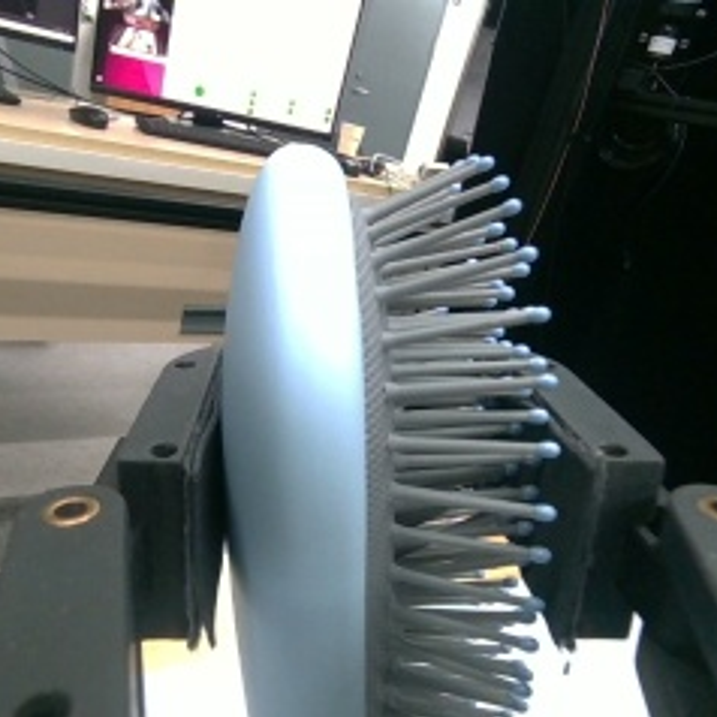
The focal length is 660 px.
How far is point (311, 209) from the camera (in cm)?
8.6
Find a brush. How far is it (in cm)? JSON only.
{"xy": [384, 420], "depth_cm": 8.1}
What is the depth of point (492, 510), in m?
0.082
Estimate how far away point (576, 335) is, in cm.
142.2
